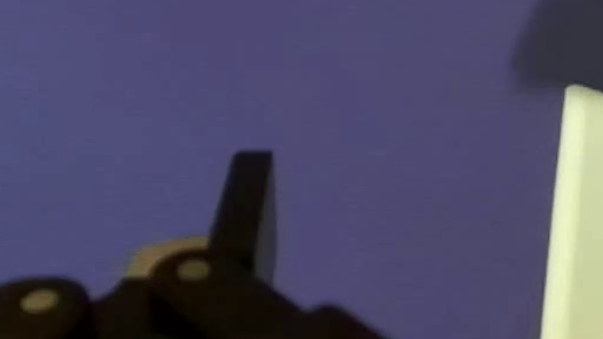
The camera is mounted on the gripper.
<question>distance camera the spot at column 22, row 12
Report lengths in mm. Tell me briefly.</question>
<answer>I'd estimate 247 millimeters.</answer>
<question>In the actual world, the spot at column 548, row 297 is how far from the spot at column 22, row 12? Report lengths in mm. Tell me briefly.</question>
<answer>Around 169 millimeters.</answer>
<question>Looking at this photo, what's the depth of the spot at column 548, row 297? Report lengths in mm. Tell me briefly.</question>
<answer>Roughly 243 millimeters from the viewpoint.</answer>
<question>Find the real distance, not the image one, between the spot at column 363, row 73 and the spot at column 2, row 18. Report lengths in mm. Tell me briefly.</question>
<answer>Straight line: 105 millimeters.</answer>
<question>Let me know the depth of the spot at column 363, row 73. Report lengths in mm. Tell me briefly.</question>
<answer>About 257 millimeters from the camera.</answer>
